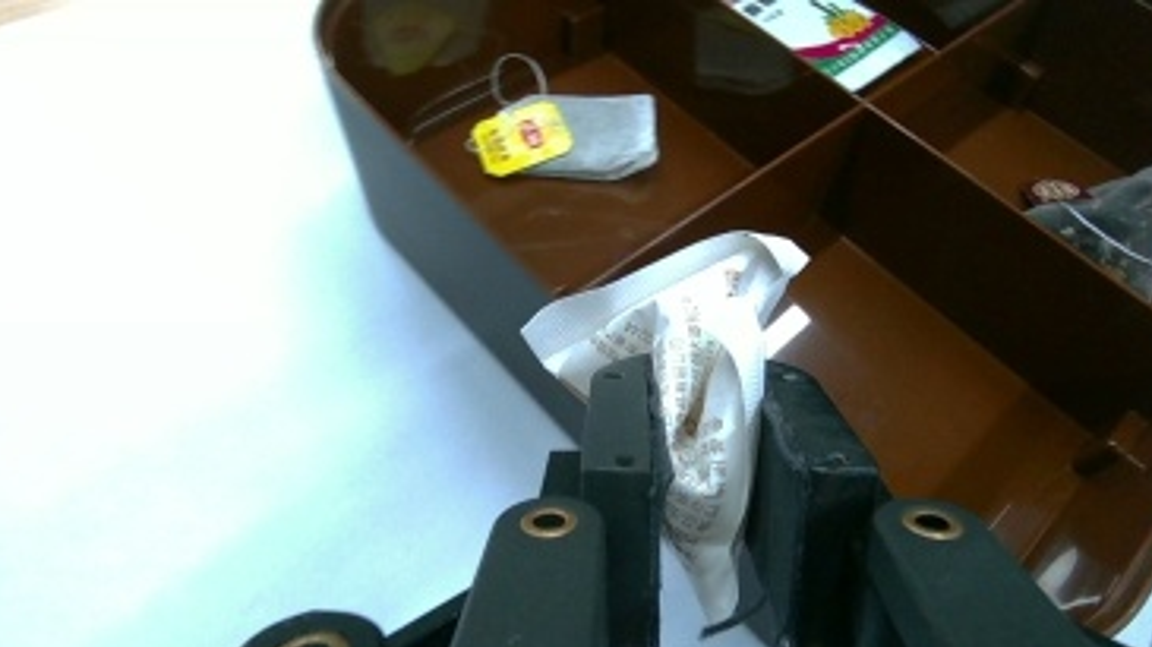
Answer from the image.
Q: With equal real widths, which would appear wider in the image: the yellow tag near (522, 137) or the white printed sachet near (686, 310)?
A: the white printed sachet
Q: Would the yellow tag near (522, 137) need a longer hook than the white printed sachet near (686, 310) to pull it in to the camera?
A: yes
